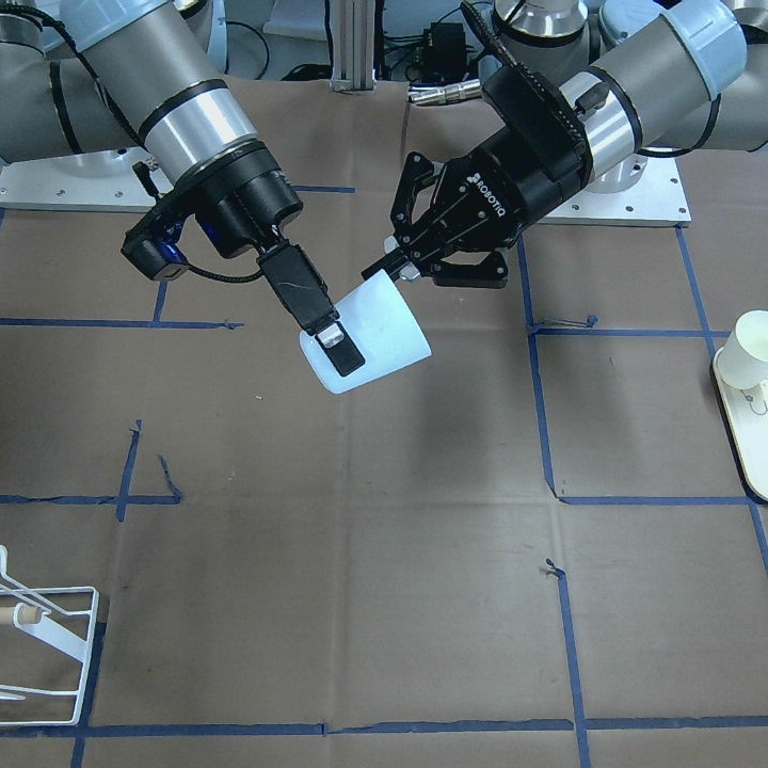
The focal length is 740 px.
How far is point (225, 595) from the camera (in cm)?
79.5
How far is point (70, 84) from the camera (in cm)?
59.6
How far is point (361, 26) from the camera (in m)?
1.09
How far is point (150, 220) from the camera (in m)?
0.54
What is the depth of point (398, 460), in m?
0.88
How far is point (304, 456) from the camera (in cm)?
87.6
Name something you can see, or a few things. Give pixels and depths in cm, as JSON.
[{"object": "white wire cup rack", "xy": [4, 653], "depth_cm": 75.2}]
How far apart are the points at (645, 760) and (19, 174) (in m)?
1.08
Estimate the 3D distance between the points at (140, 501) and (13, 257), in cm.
41.4
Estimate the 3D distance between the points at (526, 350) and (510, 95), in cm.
49.8
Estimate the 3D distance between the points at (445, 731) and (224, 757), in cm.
21.6
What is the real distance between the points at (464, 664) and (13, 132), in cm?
64.3
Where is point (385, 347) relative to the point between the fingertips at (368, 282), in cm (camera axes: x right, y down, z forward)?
1.4, 5.3, -3.0
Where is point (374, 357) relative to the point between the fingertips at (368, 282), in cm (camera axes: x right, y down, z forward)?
0.6, 6.1, -2.8
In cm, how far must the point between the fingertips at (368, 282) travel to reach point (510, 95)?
17.5
